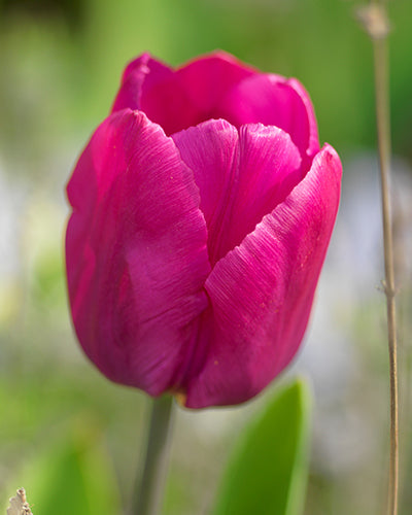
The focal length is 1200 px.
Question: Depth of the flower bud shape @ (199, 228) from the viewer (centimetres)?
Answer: 20.4 cm

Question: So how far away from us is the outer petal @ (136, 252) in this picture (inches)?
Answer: 8.0 in

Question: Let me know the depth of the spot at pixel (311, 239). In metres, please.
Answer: 0.203 m

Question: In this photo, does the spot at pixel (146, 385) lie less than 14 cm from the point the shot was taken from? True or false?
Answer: false

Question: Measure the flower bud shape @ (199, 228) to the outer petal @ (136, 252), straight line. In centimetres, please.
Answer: 1.2 cm

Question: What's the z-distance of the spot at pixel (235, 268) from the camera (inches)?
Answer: 8.0 in

